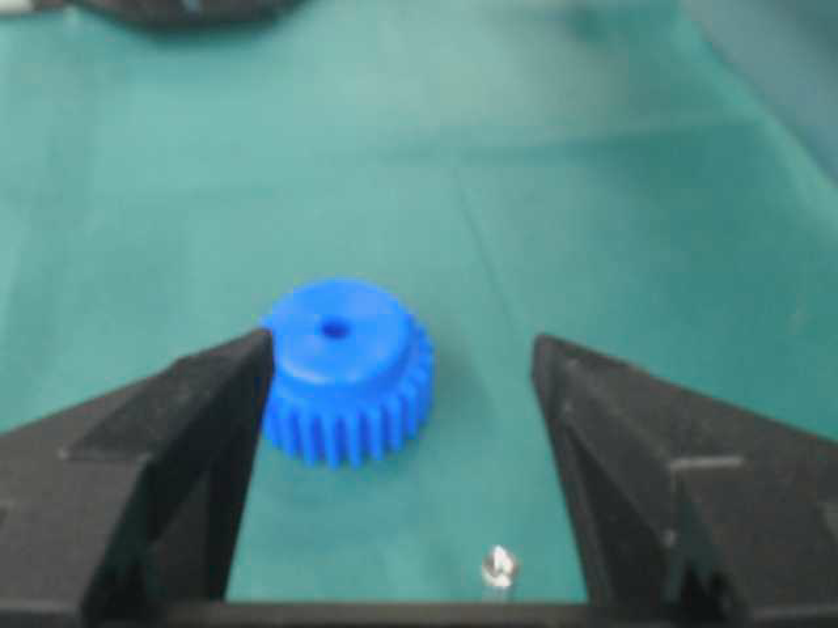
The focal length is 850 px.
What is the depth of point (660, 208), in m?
0.474
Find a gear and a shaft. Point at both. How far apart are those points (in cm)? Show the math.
Gear: pixel (345, 370), depth ≈ 32.8 cm
Shaft: pixel (498, 565), depth ≈ 26.9 cm
Gap across the image ≈ 7.9 cm
Depth gap = 32.8 - 26.9 = 5.9 cm
Distance = √(gap across the image² + depth gap²) = √(7.9² + 5.9²) = 9.9 cm
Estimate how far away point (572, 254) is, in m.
0.445
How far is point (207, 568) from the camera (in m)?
0.122
